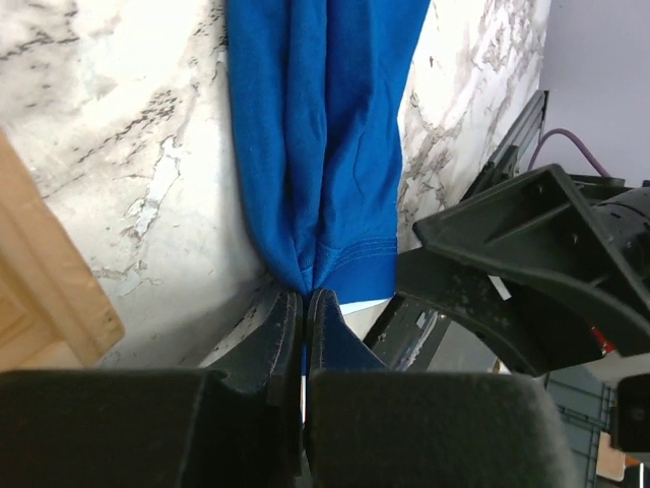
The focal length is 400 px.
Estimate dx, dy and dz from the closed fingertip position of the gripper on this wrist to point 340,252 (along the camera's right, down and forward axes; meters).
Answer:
(0.012, -0.017, 0.006)

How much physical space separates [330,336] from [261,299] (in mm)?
69

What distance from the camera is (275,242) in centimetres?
13.9

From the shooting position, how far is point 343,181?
15.0cm

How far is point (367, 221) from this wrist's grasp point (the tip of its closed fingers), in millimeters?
41

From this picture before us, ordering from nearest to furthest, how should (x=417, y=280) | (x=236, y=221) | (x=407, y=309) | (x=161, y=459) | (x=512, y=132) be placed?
(x=161, y=459), (x=236, y=221), (x=417, y=280), (x=407, y=309), (x=512, y=132)

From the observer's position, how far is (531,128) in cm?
61.8

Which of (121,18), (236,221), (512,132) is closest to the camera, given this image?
(121,18)

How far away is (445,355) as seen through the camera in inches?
17.84

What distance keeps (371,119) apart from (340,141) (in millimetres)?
18

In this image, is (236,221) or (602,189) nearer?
(236,221)

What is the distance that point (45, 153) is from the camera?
8.6 centimetres

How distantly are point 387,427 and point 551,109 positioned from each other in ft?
2.532

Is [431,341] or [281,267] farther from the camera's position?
[431,341]

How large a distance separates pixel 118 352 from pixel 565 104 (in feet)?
2.445

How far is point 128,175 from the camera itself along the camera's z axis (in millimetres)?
102

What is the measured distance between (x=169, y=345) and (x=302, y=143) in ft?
0.259

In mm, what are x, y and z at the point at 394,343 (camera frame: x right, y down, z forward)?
(51, 73, 310)

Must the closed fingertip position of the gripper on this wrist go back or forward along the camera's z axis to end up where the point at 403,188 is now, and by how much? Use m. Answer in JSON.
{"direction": "forward", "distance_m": 0.107}

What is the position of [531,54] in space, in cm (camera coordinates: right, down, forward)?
(27.0, -25.8, 52.3)

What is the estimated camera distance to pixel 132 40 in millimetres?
96

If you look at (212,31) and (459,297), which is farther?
(459,297)

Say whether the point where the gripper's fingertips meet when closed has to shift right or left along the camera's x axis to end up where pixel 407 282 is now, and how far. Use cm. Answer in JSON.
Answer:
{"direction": "right", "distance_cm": 5.3}

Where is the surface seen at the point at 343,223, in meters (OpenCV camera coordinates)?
(0.006, -0.010, 0.151)

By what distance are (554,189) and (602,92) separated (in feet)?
1.802

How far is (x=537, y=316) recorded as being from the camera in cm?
24.2

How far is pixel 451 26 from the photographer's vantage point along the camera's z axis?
0.265 m
